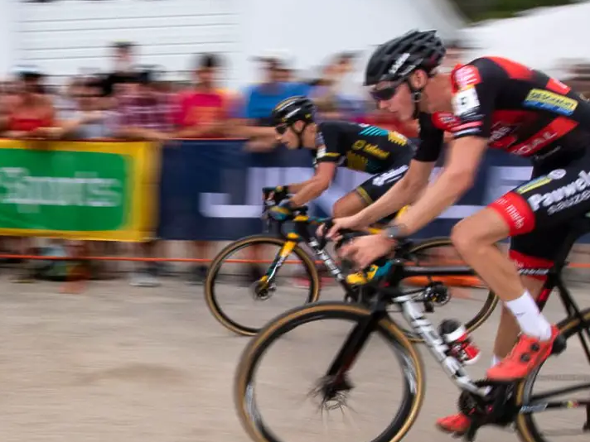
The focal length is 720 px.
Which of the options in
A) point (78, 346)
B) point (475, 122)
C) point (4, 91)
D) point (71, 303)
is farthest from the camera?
point (4, 91)

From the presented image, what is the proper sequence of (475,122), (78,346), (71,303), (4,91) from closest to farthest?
(475,122) → (78,346) → (71,303) → (4,91)

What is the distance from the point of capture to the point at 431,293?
9.87 ft

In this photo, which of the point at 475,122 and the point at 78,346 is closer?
the point at 475,122

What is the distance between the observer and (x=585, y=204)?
2.84 m

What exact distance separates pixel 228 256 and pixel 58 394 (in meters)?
1.52

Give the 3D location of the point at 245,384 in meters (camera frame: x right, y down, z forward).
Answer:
(-0.20, 0.68, 2.98)

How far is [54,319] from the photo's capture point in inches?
211

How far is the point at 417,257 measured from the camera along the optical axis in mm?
3533

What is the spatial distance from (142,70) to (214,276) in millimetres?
3543

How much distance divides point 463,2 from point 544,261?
47.6 meters

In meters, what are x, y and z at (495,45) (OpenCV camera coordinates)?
(4.09, -3.58, 14.54)

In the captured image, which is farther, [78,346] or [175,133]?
[175,133]

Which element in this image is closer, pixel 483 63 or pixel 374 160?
pixel 483 63

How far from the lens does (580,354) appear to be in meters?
2.94

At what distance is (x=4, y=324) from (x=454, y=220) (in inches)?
144

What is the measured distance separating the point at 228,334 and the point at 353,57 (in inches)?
168

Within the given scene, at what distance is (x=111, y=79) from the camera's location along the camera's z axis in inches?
294

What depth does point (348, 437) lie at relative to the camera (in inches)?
121

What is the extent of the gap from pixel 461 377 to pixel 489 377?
119 mm

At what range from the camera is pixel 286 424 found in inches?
122

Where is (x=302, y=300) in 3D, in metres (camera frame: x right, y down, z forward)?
(0.06, 0.61, 5.50)

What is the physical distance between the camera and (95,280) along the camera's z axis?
21.3ft
